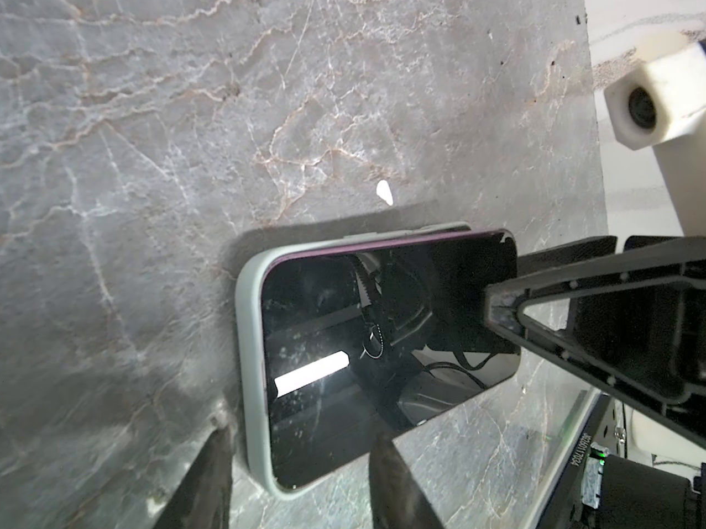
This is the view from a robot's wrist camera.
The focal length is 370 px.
Operator: If I'm looking through this camera, how far away is the spot at pixel x=529, y=278?
[1] 8.7 centimetres
[2] 16.4 centimetres
Robot: 2
Operator: If I'm looking through this camera, how far away is the spot at pixel x=81, y=260?
[1] 53.4 centimetres
[2] 28.7 centimetres
[3] 15.4 centimetres
[4] 8.3 centimetres
Robot: 4
Operator: If I'm looking through this camera, how far away is the spot at pixel x=77, y=414?
[1] 18.5 centimetres
[2] 8.4 centimetres
Robot: 2
Operator: If I'm looking through this camera, how far away is the spot at pixel x=94, y=22?
[1] 13.3 centimetres
[2] 8.3 centimetres
Robot: 2
